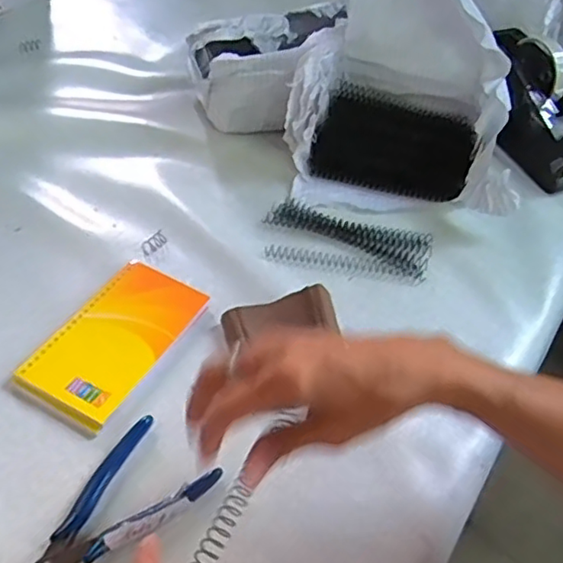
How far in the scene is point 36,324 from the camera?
20.01 inches

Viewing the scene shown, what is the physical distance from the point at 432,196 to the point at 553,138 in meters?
0.155

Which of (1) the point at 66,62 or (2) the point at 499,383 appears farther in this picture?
(1) the point at 66,62

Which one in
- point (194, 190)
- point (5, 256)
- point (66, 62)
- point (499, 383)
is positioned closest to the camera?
point (499, 383)

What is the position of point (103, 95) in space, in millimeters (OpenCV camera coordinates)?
(-204, -216, 712)

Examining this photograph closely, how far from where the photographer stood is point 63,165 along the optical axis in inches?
25.02

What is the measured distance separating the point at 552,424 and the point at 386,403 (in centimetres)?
10.4

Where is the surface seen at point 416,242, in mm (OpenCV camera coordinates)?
(130, -38, 568)

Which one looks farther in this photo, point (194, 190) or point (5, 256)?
point (194, 190)

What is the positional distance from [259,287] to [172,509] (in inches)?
7.73

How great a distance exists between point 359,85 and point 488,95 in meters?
0.146

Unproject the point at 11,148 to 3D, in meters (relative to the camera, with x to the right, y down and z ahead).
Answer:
(-0.278, -0.140, 0.654)

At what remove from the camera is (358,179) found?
2.103ft

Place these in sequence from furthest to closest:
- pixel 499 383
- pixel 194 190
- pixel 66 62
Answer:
pixel 66 62
pixel 194 190
pixel 499 383

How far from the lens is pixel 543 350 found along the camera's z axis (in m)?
0.514

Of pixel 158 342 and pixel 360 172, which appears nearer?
pixel 158 342

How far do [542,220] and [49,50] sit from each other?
0.635 meters

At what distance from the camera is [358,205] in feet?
2.004

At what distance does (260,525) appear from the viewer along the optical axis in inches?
15.96

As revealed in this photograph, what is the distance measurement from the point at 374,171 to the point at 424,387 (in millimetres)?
363

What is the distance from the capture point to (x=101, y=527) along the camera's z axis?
410 millimetres

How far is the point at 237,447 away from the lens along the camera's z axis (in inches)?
17.17

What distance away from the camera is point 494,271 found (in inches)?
22.40
